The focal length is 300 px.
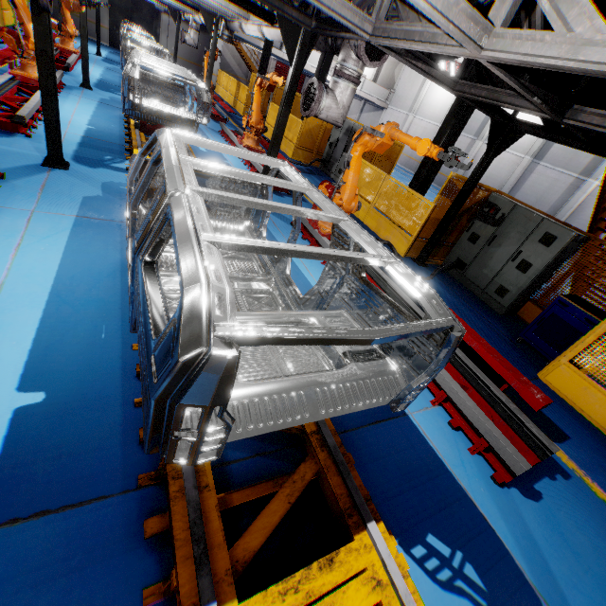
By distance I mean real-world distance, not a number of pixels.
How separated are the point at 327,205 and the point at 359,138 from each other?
335 cm

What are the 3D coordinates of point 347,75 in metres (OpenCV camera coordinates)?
(0.75, -3.79, 5.04)

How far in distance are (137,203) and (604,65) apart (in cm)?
384

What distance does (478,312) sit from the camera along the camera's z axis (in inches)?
271

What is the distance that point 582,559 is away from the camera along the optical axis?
292 centimetres

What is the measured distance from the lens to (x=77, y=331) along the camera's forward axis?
9.64 feet

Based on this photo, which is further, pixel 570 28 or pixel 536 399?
pixel 536 399

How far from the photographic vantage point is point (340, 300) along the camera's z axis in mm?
2980

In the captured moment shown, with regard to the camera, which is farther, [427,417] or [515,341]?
[515,341]

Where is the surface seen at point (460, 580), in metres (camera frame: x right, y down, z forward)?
(1.24, 2.19, 2.39)

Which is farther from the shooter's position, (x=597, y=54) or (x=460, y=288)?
(x=460, y=288)

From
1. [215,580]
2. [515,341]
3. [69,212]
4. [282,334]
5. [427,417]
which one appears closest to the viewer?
[282,334]

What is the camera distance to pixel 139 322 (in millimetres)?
1603

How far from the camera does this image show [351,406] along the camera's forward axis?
6.45ft

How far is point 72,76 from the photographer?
1115cm

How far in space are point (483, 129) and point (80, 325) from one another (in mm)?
27560

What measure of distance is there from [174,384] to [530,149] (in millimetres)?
25871

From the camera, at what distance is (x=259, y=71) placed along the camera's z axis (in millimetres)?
18719

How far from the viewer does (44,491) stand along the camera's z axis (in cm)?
195

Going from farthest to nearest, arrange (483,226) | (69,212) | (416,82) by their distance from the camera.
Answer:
1. (416,82)
2. (483,226)
3. (69,212)

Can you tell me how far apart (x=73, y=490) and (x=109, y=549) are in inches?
17.9

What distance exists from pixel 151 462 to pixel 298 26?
707 centimetres

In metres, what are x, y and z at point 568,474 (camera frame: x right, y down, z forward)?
(3.30, 2.14, 3.77)
